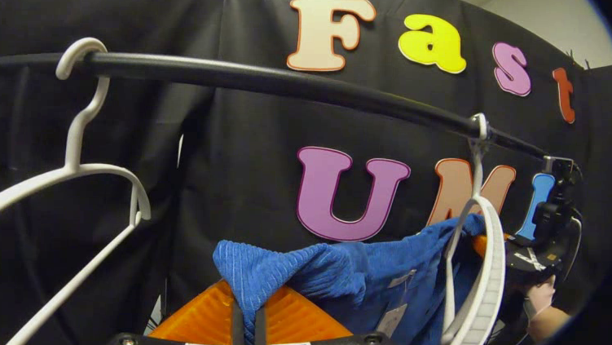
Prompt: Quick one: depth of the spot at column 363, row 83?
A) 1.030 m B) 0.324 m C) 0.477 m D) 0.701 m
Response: D)

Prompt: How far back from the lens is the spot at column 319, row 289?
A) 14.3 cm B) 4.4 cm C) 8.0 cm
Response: A)

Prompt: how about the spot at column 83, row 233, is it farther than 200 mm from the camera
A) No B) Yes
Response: B)

